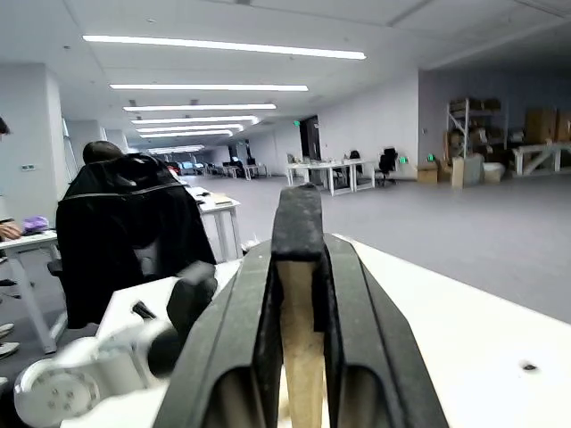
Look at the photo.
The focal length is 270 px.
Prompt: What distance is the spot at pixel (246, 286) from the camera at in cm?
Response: 6.9

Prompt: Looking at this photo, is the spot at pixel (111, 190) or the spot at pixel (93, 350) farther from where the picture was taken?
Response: spot at pixel (111, 190)

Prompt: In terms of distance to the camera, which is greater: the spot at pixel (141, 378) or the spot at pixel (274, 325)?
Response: spot at pixel (141, 378)

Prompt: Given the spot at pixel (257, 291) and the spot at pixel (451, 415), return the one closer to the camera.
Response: spot at pixel (257, 291)

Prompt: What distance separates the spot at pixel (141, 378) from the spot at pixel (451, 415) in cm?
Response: 33.4

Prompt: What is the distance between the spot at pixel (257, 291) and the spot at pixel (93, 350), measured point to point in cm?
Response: 31.7

